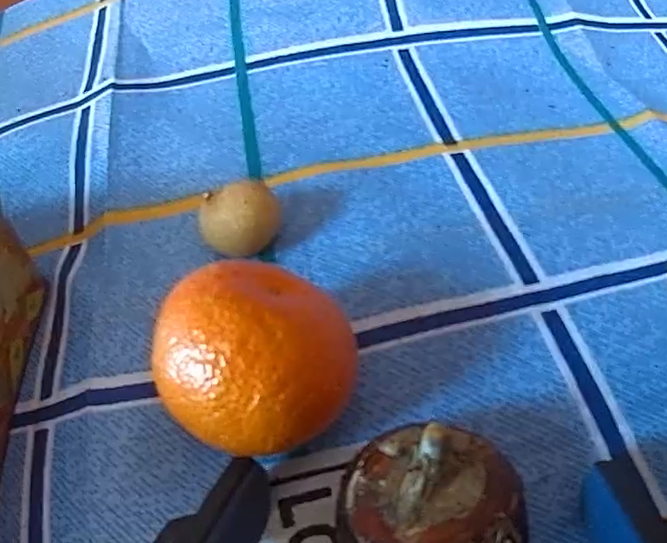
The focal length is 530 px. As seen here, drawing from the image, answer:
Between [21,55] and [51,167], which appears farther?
[21,55]

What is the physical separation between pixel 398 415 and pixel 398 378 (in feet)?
0.04

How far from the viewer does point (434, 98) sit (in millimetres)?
221

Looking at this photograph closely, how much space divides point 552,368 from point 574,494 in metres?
0.04

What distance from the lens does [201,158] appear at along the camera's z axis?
20.8 cm

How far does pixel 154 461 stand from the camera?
0.415 ft

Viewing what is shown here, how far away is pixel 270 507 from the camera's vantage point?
114 millimetres

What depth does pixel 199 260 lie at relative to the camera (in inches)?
6.89

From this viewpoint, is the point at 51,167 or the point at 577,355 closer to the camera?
the point at 577,355

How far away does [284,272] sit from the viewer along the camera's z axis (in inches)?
4.91

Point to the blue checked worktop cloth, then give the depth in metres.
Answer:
(614, 104), 0.215 metres

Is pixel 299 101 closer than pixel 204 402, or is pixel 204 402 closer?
pixel 204 402

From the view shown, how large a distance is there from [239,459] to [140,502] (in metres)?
0.04

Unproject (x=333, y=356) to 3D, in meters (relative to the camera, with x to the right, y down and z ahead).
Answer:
(0.000, 0.018, 0.110)

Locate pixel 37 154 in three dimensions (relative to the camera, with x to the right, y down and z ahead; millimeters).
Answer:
(-139, -57, 216)

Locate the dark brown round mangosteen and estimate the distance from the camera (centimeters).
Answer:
(437, 533), 8.6 centimeters

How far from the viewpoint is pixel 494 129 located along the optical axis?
208 mm

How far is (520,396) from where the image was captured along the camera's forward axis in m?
0.13

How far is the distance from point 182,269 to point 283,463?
3.15 inches
